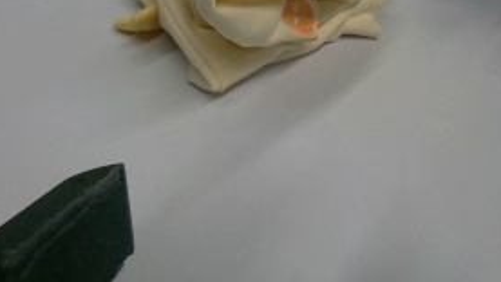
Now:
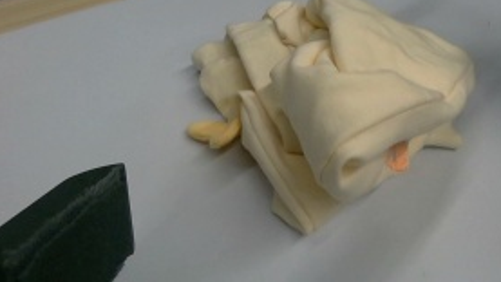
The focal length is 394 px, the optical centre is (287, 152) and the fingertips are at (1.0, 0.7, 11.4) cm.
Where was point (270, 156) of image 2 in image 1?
[179, 24]
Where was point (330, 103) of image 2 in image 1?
out of view
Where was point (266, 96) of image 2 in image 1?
out of view
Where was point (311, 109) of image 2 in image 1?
out of view
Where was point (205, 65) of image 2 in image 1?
out of view
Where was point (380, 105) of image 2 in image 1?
out of view
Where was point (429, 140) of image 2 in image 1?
[348, 27]
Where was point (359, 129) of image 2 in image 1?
out of view
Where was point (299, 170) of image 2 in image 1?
[208, 38]
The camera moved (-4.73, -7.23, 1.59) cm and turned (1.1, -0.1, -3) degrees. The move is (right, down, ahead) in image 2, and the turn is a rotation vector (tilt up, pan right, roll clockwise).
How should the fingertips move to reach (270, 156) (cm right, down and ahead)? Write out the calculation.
In image 1: (179, 24)
Lens distortion: small
With the camera's turn undone = (179, 24) rotated by (-1.1, 0.1, 3) degrees = (187, 27)
Shift in y = 27 - 156 = -129 px
Pixels from centre = 27 - 152 = -125 px
Depth = (focal length × move down - pixels from centre × move ahead) / shift = (394 × (-7.23) - (-125) × 1.59) / (-129) = (-2848.62 - (-198.75)) / (-129) = -2649.87 / (-129) = 20.5 cm
Right of the camera = (x - centre x) × depth / focal length = (270 - 287) × 20.5 / 394 = -0.9 cm
Down from the camera = (y - centre y) × depth / focal length = (156 - 152) × 20.5 / 394 = 0.2 cm
Offset = (right, down, depth) - fingertips = (-0.9, 0.2, 20.5) - (1.0, 0.7, 11.4) = (-1.9, -0.5, 9.1) cm
Between the fingers? no
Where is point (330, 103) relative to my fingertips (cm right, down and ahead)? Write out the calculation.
In image 1: out of view, so can't triangulate
Estimated depth ≈ 15.9 cm
Right of the camera = (x - centre x) × depth / focal length = (330 - 287) × 15.9 / 394 = 1.7 cm
Down from the camera = (y - centre y) × depth / focal length = (103 - 152) × 15.9 / 394 = -2.0 cm
Offset = (right, down, depth) - fingertips = (1.7, -2.0, 15.9) - (1.0, 0.7, 11.4) = (0.7, -2.7, 4.5) cm
Between the fingers? no
